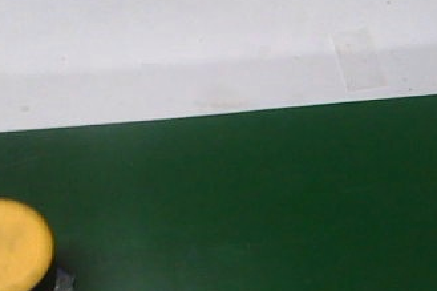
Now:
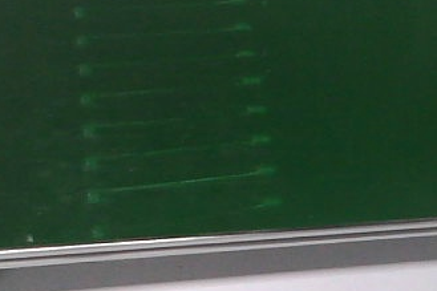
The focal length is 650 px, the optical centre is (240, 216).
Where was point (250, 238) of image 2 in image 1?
out of view
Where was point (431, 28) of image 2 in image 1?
[384, 176]
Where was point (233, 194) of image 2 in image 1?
out of view
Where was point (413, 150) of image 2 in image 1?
out of view
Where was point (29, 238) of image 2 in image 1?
out of view
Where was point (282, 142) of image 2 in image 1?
out of view
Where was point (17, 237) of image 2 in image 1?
out of view
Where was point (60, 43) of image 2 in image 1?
hidden
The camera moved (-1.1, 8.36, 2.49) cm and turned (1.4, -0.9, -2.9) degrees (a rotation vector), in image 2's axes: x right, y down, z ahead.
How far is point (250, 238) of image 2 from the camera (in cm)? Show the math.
In image 1: out of view, so can't triangulate
Depth by eye: about 27.3 cm
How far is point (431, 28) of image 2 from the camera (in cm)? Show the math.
In image 1: (384, 176)
Lens distortion: small
Corrected for the turn = (384, 176) rotated by (-1.4, 0.9, 2.9) degrees = (396, 199)
Disparity in y = 199 - 28 = 171 px
Pixels from centre = 199 - 216 = -17 px
Depth = (focal length * move down - pixels from centre * move ahead) / disparity = (650 * 8.36 - (-17) * 2.49) / 171 = (5434 - (-42.33)) / 171 = 5476.33 / 171 = 32.0 cm
